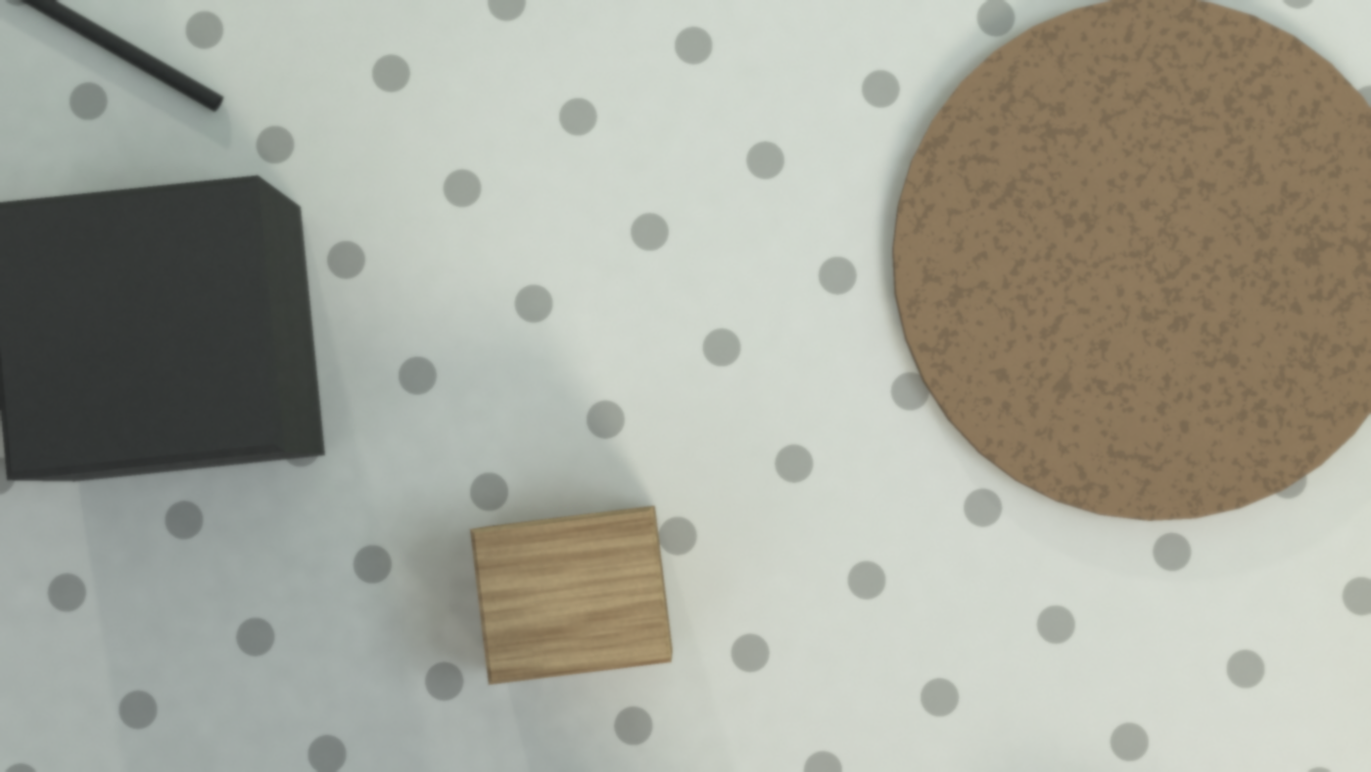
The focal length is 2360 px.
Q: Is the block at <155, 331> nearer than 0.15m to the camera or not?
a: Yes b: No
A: b
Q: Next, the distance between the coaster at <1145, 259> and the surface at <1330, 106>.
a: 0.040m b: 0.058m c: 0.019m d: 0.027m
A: a
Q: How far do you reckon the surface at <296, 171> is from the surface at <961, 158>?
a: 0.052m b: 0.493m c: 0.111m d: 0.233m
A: c
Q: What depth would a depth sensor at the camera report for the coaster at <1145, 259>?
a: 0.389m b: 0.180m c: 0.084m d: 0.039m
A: a
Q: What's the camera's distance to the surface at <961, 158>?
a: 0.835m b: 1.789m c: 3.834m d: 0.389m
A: d
